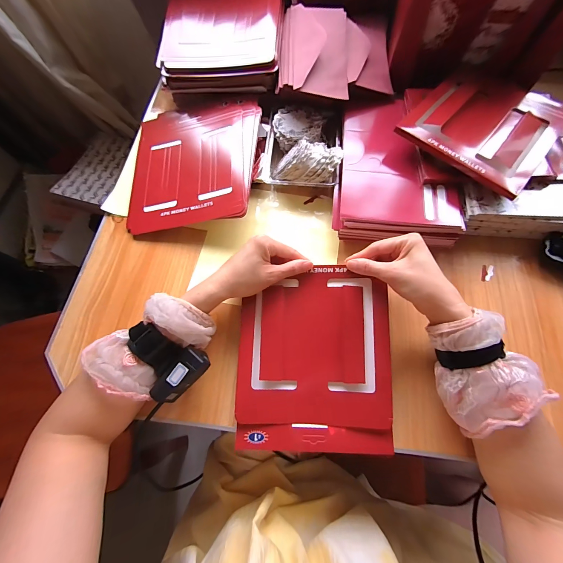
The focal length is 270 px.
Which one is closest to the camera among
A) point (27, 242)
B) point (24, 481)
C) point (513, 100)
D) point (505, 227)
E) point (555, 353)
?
point (24, 481)

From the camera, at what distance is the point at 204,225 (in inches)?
17.80

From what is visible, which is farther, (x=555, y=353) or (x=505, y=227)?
(x=505, y=227)

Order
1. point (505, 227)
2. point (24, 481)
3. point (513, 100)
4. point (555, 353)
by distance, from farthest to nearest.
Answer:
point (513, 100) > point (505, 227) > point (555, 353) > point (24, 481)

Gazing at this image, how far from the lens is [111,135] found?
89.4 cm

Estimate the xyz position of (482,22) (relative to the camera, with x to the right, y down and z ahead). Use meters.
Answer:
(0.314, -0.403, 0.431)

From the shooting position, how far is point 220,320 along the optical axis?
393mm

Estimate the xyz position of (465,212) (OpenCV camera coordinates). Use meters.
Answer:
(0.279, -0.104, 0.407)

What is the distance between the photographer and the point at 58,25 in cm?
67.0

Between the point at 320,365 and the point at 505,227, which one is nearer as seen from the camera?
the point at 320,365

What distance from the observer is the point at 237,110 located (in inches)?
19.66

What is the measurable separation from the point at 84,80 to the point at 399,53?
757mm

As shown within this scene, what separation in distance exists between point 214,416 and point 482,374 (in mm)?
315

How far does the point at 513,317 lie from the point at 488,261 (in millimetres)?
94

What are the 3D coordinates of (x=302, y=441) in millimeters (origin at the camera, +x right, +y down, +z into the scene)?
(26, 198, 324)

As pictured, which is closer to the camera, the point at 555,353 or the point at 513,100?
the point at 555,353

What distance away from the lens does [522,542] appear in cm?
25.0

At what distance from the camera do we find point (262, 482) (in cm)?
40.8

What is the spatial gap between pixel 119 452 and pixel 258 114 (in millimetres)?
739

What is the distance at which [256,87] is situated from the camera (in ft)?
1.678

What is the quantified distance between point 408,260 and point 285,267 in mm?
149

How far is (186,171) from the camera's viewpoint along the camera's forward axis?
1.551 feet

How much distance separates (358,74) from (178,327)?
0.500 meters
